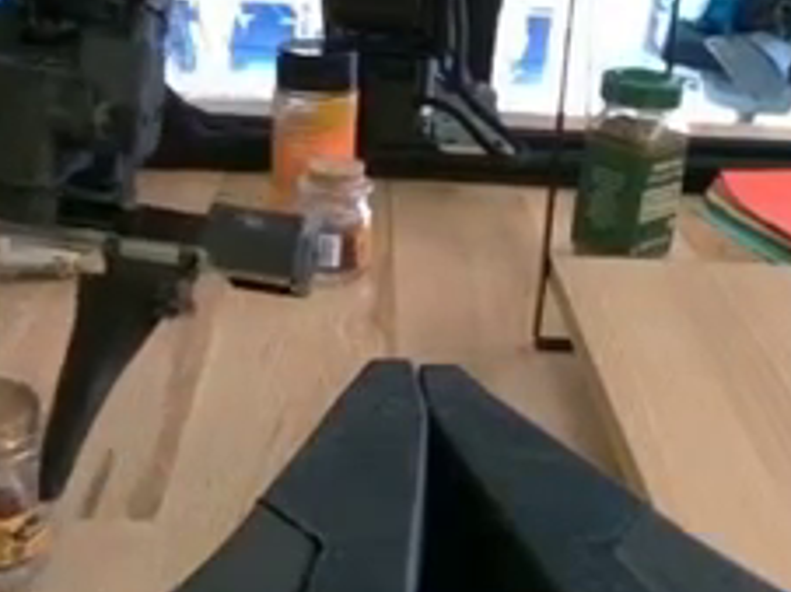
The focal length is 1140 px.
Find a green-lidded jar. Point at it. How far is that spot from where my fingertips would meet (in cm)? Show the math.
Where the fingertips would meet: pixel (423, 408), depth ≈ 10.9 cm
Green-lidded jar: pixel (635, 145), depth ≈ 60.0 cm
Forward = object depth − fingertip depth = 60.0 − 10.9 = 49.1 cm
Right of the fingertips ≈ 16.0 cm
Down from the fingertips ≈ -5.5 cm
Straight-line distance = √(forward² + right² + down²) = √(49.1² + 16.0² + (-5.5)²) = 51.9 cm
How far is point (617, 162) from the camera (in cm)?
60.7
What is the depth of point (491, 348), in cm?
53.4
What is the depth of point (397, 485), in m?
0.078
